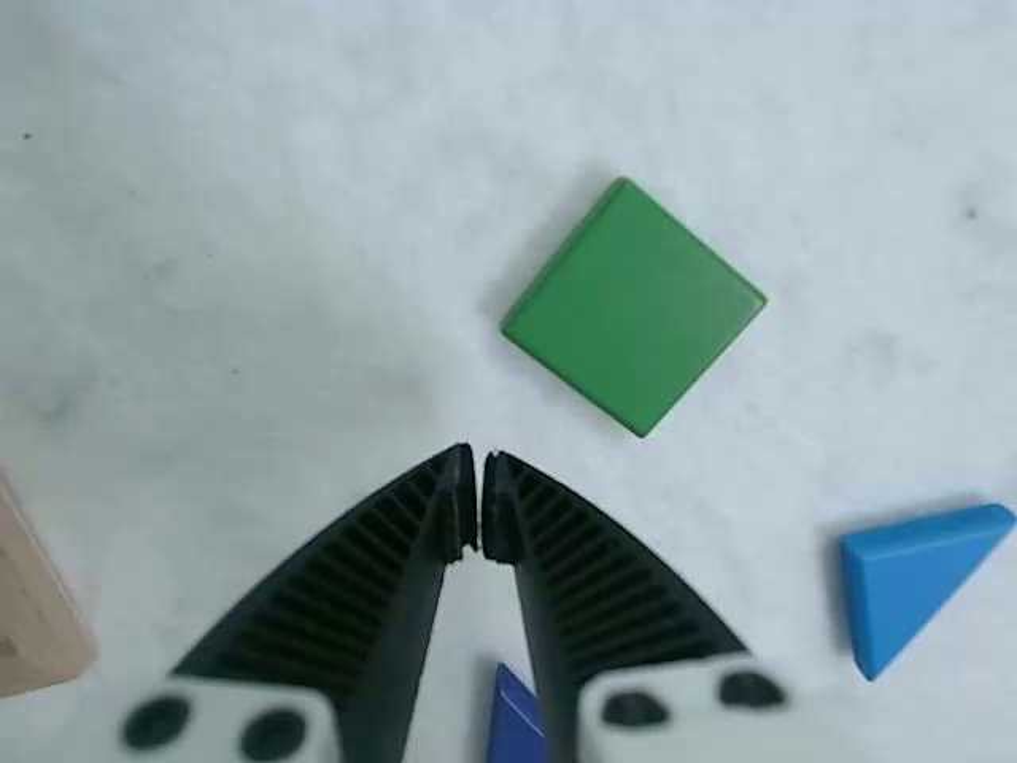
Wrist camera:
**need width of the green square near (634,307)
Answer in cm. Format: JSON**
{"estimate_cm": 3.7}

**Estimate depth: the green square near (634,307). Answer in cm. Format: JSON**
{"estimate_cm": 13.6}

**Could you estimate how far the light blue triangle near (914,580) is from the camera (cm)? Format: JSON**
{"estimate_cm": 15.5}

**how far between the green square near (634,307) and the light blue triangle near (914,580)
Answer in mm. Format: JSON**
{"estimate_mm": 87}

